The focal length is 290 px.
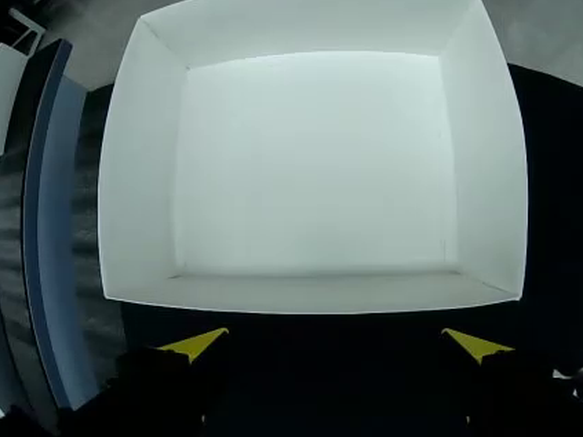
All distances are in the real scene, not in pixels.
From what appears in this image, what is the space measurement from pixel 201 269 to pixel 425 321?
29.5 cm

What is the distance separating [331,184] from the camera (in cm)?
34.4

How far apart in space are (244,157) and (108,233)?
0.191 meters

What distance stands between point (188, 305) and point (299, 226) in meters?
0.171

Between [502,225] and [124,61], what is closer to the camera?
[502,225]

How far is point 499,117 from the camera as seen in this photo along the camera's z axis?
0.205 m

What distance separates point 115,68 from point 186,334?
1.527ft

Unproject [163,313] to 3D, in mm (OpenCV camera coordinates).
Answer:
(-189, 134, 377)

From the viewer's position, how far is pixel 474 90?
24.4cm

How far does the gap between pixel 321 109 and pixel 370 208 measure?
0.455 feet

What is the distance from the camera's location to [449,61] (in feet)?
0.955

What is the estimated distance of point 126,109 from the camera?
0.262 metres

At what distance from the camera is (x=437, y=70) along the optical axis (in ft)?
1.066

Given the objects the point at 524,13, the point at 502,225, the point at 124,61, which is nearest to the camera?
the point at 502,225

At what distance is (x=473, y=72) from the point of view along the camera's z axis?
0.785 ft

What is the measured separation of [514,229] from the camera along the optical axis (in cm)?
19.2

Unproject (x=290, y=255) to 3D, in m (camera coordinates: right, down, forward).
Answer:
(-0.002, 0.045, 0.350)

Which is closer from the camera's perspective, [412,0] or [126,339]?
[412,0]

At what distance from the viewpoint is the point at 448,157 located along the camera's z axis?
322 mm

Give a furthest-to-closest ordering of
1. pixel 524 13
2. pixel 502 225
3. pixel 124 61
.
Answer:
pixel 524 13 → pixel 124 61 → pixel 502 225

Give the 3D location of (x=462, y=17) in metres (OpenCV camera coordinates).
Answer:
(0.181, -0.232, 0.228)

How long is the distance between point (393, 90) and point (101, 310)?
1.835 feet

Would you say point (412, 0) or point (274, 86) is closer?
point (412, 0)
